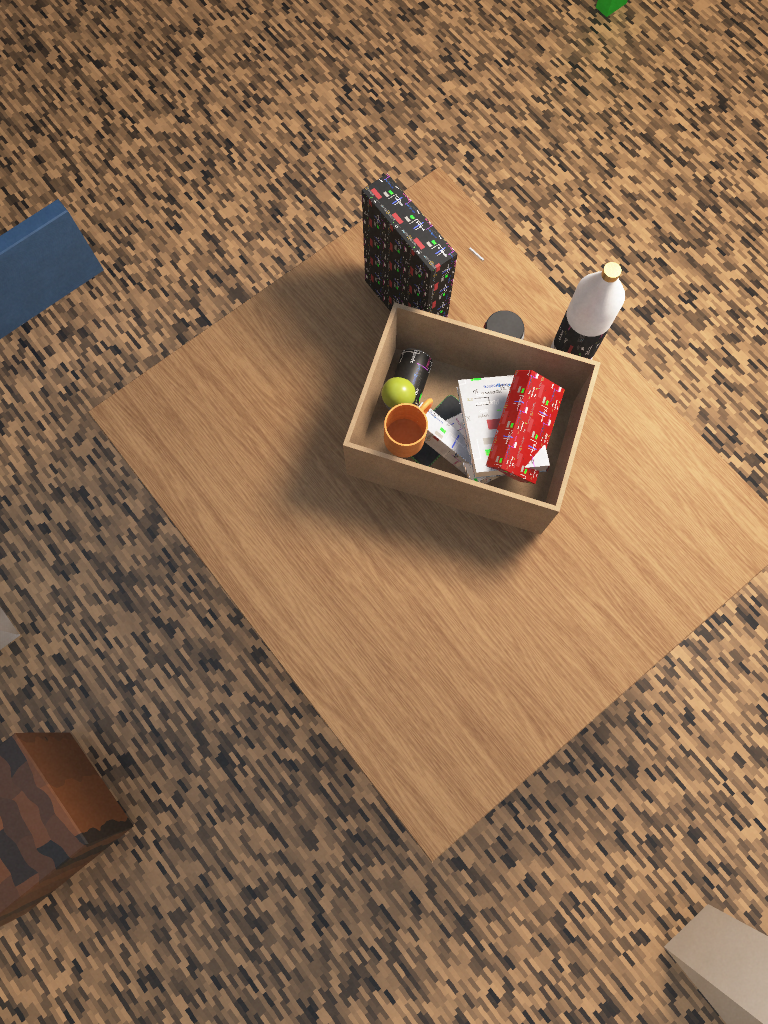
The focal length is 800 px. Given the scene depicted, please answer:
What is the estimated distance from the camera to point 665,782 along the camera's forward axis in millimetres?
2216

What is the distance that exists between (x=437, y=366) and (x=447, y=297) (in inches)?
6.85

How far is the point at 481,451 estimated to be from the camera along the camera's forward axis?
1470 mm

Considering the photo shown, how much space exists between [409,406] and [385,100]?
1.892m

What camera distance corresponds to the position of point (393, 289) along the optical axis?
1587 mm

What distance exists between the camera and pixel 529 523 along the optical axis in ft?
4.967

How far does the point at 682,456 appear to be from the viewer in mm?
1601

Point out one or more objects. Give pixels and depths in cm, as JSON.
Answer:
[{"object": "box", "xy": [525, 425], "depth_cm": 144.5}]

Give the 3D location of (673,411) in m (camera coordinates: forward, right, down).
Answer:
(1.627, 0.591, -0.205)

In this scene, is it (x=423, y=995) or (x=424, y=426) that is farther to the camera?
(x=423, y=995)

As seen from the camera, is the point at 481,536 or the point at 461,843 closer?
the point at 481,536

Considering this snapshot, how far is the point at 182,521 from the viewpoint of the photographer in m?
1.566

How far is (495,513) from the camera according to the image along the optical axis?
4.995 ft

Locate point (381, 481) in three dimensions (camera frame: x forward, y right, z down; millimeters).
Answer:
(1562, -5, -60)

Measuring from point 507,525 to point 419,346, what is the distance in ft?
1.326

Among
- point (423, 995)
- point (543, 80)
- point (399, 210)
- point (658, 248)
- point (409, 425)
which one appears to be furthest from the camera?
point (543, 80)

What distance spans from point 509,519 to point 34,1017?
5.932 ft

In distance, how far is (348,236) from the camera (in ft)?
5.689
